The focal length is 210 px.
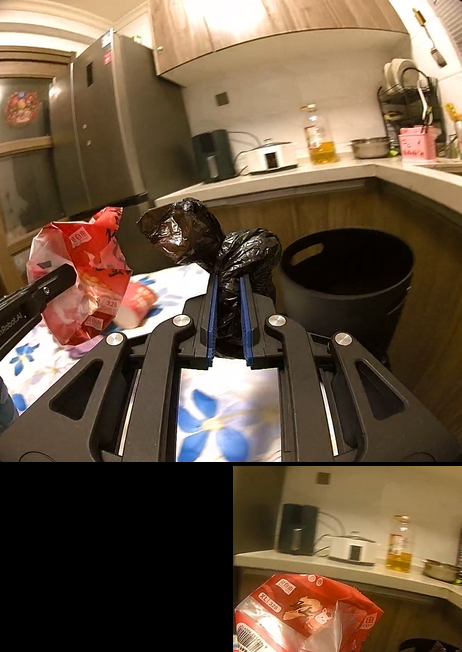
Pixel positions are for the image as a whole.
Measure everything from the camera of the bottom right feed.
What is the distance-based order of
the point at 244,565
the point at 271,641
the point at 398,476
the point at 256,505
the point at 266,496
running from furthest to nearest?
1. the point at 398,476
2. the point at 266,496
3. the point at 256,505
4. the point at 244,565
5. the point at 271,641

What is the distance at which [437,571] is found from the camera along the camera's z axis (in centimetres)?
121.2

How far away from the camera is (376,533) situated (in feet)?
4.658

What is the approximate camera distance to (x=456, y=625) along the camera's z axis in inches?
29.98

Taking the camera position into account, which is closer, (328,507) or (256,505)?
(256,505)

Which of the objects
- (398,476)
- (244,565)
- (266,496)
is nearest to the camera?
(244,565)

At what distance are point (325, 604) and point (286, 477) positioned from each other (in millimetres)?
1475

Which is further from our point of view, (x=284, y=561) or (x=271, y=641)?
(x=284, y=561)

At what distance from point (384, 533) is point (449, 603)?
0.698 m

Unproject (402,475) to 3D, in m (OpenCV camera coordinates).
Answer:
(0.394, -0.614, 1.404)

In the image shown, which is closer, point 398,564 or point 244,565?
point 244,565

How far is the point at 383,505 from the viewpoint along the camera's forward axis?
1.415m

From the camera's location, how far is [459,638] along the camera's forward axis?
71.8 cm

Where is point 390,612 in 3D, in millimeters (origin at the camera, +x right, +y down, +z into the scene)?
(193, 227, 898)

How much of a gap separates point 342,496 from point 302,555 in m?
0.515

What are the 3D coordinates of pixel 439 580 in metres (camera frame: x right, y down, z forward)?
(0.560, 0.106, 1.203)

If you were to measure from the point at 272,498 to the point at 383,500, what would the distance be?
723 millimetres

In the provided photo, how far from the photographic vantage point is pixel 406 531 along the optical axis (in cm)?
121.0

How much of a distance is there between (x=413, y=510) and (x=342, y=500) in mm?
485

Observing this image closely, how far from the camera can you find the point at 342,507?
4.625ft

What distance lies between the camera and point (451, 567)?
3.899ft

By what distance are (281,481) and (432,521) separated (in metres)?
1.067

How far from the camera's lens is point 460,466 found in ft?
3.524
